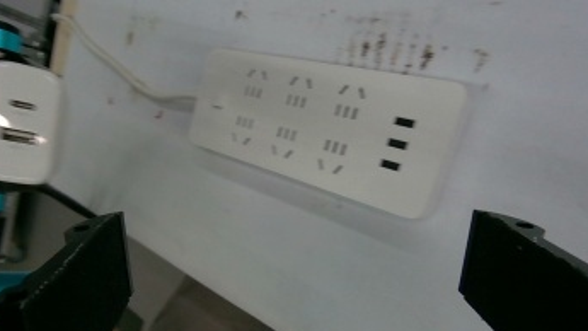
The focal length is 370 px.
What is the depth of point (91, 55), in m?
0.488
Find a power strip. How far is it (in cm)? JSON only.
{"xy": [350, 128], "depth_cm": 25.3}
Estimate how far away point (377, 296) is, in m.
0.270
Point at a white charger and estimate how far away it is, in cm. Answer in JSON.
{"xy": [21, 91], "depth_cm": 14.7}
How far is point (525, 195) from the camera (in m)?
0.219
